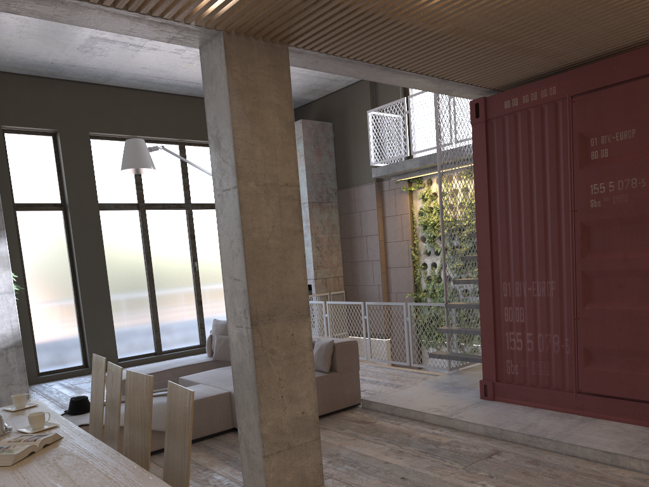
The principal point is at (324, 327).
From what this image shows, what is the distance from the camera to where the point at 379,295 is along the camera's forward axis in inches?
444

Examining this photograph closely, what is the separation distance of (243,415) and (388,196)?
7703mm

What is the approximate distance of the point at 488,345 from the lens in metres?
5.87

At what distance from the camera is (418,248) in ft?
34.9

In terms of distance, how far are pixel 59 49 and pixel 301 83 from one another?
171 inches

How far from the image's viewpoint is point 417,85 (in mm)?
5126

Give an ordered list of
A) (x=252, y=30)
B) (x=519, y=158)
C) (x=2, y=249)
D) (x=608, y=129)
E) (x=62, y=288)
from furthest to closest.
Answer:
1. (x=62, y=288)
2. (x=2, y=249)
3. (x=519, y=158)
4. (x=608, y=129)
5. (x=252, y=30)

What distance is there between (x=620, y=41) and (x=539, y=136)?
3.13ft

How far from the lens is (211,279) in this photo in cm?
1169

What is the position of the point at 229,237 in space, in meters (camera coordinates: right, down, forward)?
(-0.67, -0.63, 3.91)

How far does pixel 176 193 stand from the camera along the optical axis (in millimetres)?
11119

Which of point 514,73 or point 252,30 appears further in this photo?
point 514,73

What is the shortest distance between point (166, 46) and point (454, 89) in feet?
17.1

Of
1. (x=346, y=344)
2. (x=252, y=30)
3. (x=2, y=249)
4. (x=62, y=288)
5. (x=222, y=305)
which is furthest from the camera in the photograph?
(x=222, y=305)

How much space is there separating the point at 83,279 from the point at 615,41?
28.5ft

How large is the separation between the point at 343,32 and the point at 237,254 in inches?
66.1

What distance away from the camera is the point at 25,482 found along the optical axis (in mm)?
2436

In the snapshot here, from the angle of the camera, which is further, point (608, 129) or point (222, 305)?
point (222, 305)

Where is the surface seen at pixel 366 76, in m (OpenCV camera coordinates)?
(0.36, -2.15, 4.76)

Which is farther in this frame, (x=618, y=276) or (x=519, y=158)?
(x=519, y=158)

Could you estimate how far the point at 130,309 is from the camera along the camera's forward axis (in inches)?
419

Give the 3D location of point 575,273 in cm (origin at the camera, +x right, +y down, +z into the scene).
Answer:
(228, -49, 507)

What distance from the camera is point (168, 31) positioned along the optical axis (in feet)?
11.6
